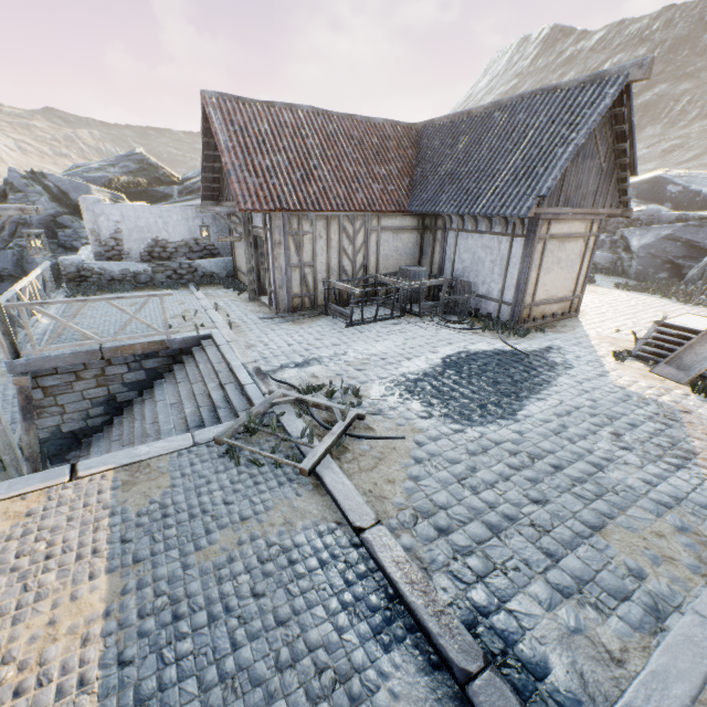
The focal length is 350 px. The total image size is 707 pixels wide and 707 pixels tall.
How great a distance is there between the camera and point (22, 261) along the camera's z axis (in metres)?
17.7

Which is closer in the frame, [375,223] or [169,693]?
[169,693]

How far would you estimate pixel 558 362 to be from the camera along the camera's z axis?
776 cm

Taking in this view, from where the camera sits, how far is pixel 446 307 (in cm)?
1120

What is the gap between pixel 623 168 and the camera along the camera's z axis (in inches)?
376

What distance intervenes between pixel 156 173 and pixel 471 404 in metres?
30.6

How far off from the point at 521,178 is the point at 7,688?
11.1 metres

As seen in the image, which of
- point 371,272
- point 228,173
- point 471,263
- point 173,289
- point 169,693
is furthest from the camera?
point 173,289

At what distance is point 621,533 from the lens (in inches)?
146

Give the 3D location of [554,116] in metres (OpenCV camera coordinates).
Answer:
(5.00, -5.91, 8.81)

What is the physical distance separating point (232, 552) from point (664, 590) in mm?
3971

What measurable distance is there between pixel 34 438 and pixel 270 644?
8480 mm

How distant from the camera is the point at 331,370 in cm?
721

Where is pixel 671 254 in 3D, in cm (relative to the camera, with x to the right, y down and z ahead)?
(1454, -453, 1619)

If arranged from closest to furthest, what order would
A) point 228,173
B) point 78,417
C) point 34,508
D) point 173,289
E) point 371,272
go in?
point 34,508 → point 78,417 → point 228,173 → point 371,272 → point 173,289

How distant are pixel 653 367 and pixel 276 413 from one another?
7.72 meters

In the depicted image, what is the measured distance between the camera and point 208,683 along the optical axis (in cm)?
251

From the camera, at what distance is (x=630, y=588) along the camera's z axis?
3168 mm

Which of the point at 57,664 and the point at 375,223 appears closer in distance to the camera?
the point at 57,664

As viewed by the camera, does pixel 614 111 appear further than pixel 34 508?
Yes

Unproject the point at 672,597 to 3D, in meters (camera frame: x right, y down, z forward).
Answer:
(2.80, 2.14, 3.10)

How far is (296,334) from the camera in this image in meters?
9.18

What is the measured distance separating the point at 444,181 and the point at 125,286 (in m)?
11.7
